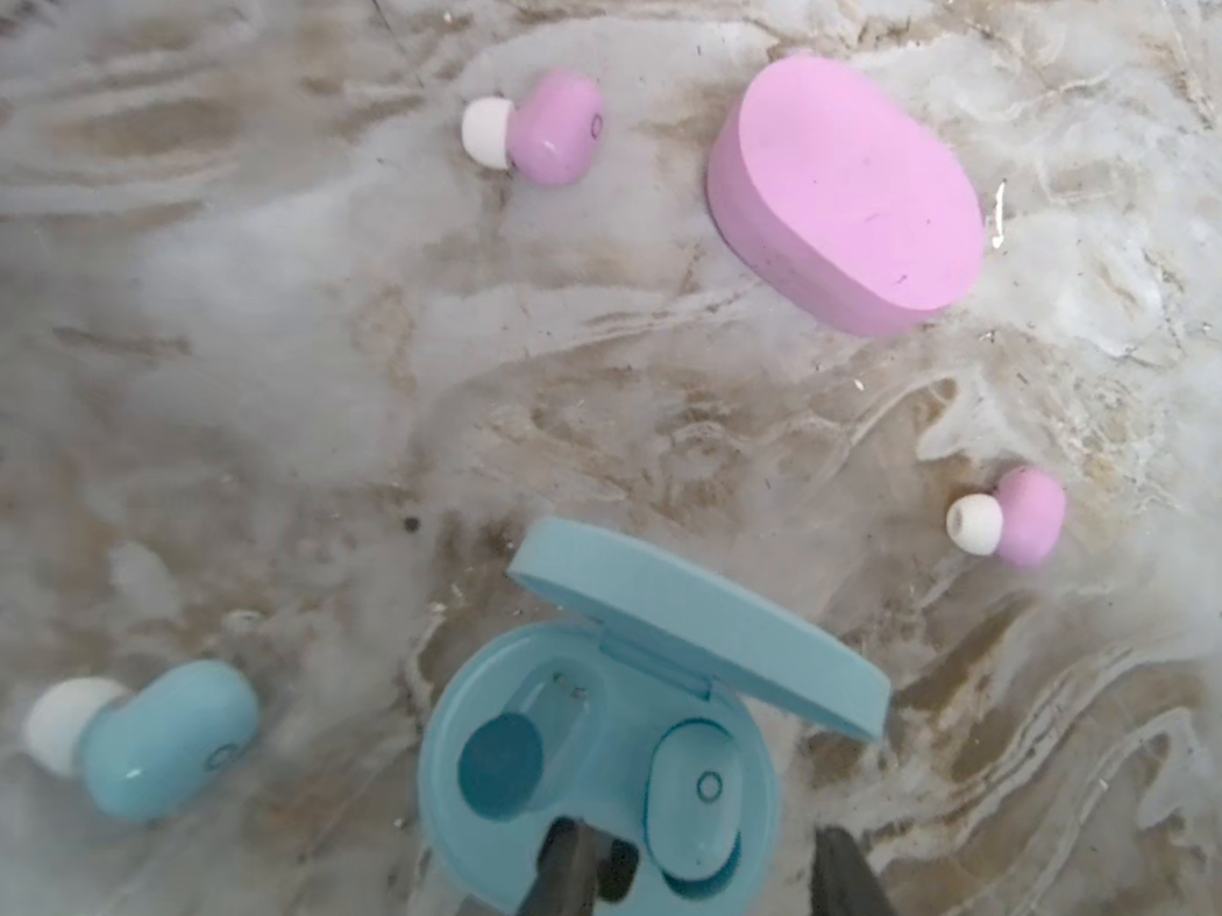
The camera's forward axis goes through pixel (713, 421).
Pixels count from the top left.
Q1. Please state where the empty socket is relative to the camera as three numbers (x, y, z) in meters, using axes x right, y down, z forward.
A1. (-0.031, 0.048, 0.120)

